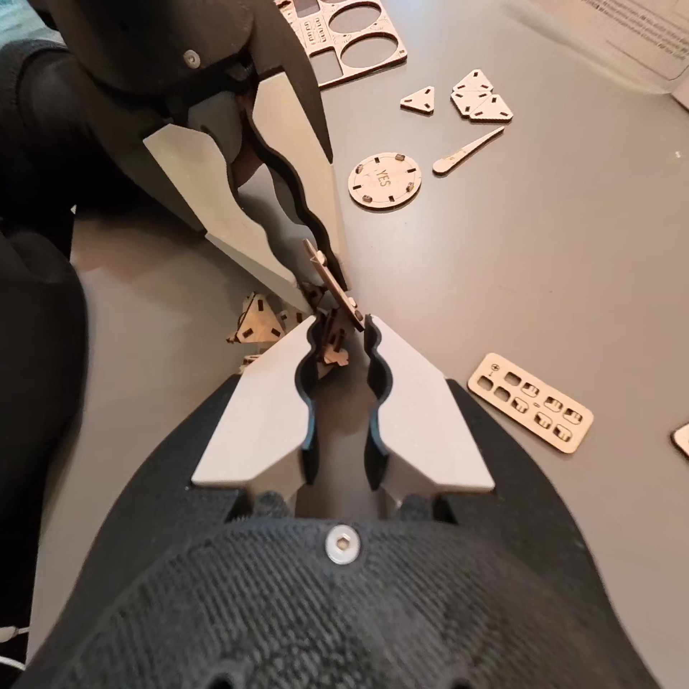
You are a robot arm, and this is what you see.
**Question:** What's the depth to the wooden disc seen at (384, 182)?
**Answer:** 21.0 cm

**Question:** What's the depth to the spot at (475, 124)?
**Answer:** 21.8 cm

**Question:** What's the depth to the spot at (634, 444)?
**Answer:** 13.3 cm

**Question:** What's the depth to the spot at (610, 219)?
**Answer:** 17.3 cm

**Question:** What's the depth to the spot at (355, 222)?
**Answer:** 20.5 cm

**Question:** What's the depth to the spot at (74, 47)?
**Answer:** 10.4 cm

